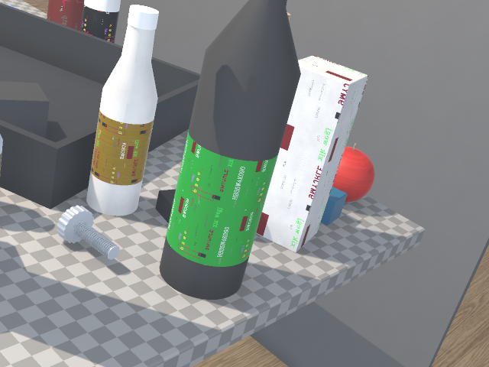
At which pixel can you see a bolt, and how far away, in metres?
(82, 229), 0.657 metres

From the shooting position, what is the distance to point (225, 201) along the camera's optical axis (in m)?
0.593

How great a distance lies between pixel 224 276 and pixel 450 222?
0.696 meters

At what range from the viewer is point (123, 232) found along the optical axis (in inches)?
28.12

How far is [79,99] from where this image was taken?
1.019 meters

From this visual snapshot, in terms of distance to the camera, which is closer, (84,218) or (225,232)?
(225,232)

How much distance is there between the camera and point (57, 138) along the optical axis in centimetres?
87.8

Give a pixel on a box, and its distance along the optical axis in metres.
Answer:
(310, 151), 0.715 metres

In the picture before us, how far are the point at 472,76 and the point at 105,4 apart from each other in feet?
2.101

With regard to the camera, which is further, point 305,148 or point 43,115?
point 43,115

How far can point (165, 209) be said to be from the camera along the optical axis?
75.6cm

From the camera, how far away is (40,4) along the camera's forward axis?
3.926 meters

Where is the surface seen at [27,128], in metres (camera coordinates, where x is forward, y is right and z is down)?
(0.850, -0.285, -0.073)

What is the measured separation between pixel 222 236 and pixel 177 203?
5.4 cm

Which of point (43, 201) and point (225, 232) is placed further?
point (43, 201)

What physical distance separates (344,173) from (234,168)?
0.327 m

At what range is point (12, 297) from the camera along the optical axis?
578 millimetres

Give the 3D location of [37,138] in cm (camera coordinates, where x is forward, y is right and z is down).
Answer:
(70.0, -22.3, -4.8)

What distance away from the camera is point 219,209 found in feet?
1.958
